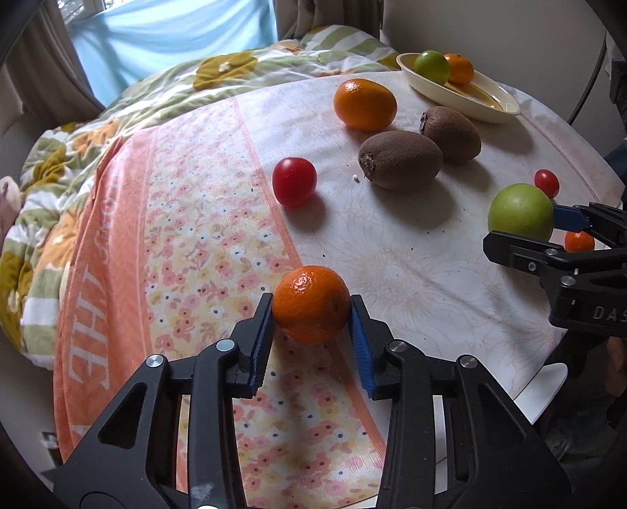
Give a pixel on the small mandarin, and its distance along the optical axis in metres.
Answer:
(310,304), 0.095 metres

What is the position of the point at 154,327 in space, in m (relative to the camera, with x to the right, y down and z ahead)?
(-0.099, 0.055, 0.119)

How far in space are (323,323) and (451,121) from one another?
181 mm

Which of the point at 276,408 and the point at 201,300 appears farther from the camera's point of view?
the point at 201,300

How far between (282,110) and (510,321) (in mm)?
277

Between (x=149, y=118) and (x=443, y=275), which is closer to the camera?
(x=443, y=275)

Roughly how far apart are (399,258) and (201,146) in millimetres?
202

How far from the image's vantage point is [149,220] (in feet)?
0.533

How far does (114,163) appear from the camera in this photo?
0.665 feet

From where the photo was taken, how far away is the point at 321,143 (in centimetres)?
19.6

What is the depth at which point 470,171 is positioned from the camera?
0.581 feet

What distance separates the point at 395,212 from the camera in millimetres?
156

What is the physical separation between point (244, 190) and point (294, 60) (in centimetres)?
73.3

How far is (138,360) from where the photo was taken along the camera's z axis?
0.350 ft

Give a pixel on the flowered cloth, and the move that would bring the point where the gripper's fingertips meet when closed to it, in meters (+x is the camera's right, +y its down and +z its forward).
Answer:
(188,243), offset (-0.084, -0.032, 0.019)

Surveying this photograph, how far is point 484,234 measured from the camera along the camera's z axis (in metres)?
0.144

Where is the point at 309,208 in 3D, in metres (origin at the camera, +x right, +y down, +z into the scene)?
(-0.002, -0.021, 0.160)

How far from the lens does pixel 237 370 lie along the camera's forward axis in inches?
2.64

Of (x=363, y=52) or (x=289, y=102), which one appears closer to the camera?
(x=289, y=102)
